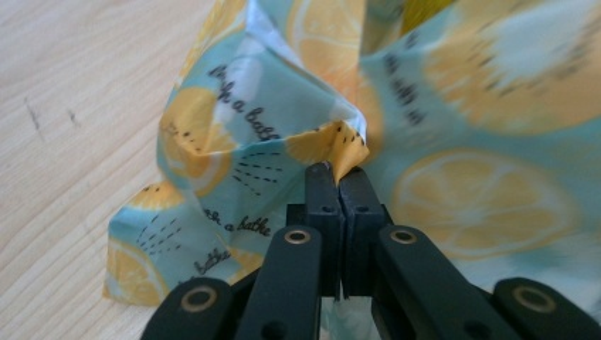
> Estimate the distance that separates the surface at (46, 57) and the surface at (31, 191). (Unit: centimetres) Digits only.
9.8
> What's the distance to the surface at (31, 191) from the camera position? (Unit: centimetres) Digits only.
17.1
> Need depth of the surface at (92, 101) from the camera. (Unit: centimetres) Digits only.
18.7
> Tell me how far into the scene the surface at (75, 94) sits, measured from the camera. (Unit: centimetres) Digits only.
19.1
